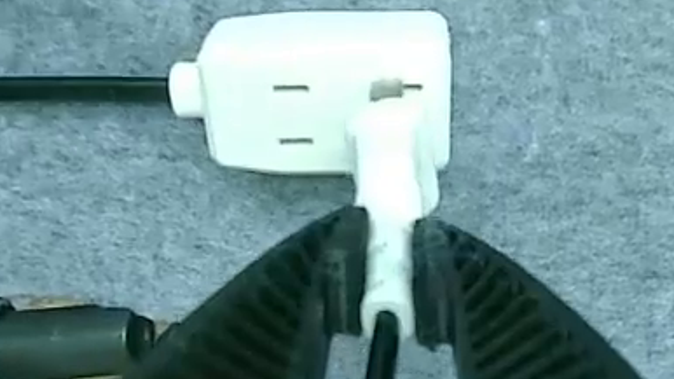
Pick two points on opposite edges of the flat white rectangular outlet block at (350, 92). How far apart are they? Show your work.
Physical size ≈ 5.6 cm
Edges: (170, 92), (451, 92)
Apparent size = 451 - 170 = 281 px
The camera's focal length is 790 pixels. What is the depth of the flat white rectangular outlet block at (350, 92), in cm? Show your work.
Depth = focal length × physical size / apparent size = 790 × 5.6 / 281 = 15.7 cm
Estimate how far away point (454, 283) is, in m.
0.114
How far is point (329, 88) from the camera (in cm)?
15.1
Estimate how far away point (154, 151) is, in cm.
17.6
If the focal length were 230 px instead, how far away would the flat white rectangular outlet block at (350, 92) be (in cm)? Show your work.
Depth = focal length × physical size / apparent size = 230 × 5.6 / 281 = 4.6 cm
